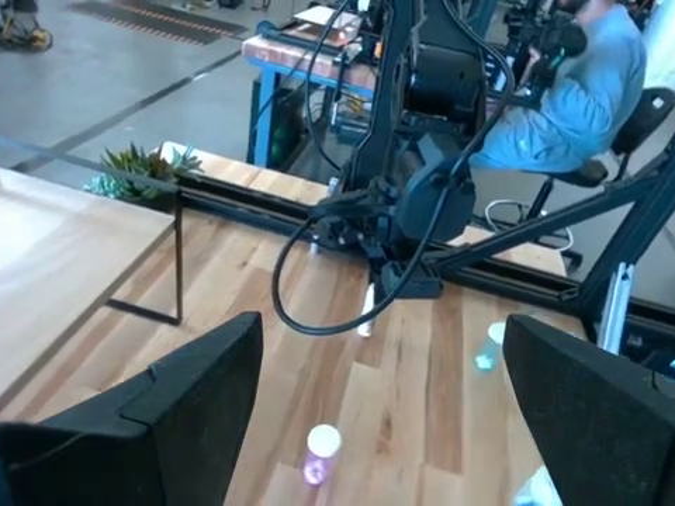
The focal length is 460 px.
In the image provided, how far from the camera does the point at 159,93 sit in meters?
3.248

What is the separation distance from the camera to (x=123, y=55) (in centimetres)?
372.2

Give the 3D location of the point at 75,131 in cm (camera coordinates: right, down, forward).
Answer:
(-149.1, -69.1, 262.4)

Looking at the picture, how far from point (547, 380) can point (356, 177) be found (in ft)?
1.831

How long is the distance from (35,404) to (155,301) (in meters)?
0.163

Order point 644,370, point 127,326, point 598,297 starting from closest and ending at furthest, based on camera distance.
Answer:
point 644,370, point 127,326, point 598,297

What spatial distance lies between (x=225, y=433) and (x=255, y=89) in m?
2.275

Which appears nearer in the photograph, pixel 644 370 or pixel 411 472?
pixel 644 370

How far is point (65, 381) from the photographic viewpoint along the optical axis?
0.449m

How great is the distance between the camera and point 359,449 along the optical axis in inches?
17.46

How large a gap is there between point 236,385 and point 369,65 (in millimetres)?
1681

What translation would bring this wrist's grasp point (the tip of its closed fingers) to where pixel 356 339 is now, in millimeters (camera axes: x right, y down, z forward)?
(10, 86, 451)

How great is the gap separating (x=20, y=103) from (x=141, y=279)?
2.922 meters

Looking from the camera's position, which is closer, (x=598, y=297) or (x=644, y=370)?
(x=644, y=370)

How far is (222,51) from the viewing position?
4.251 metres

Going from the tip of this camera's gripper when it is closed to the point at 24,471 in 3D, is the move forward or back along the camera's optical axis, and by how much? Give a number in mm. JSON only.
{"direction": "back", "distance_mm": 71}

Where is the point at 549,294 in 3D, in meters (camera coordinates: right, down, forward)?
(0.316, 0.062, 0.668)

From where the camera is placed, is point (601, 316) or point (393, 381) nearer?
point (393, 381)

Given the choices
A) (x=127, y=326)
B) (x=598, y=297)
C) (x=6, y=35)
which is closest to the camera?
(x=127, y=326)

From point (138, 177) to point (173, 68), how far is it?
3671mm

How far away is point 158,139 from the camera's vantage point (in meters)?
2.686

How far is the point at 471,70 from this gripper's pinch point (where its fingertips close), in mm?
329

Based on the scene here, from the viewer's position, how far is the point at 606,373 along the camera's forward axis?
7.3cm

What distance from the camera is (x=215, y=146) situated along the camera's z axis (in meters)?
2.736

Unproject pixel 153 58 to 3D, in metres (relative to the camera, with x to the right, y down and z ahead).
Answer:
(-1.511, -1.604, 3.790)

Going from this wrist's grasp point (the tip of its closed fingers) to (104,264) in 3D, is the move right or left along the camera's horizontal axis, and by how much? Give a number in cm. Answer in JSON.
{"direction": "left", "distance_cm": 20.2}

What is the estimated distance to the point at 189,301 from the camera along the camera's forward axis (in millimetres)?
562
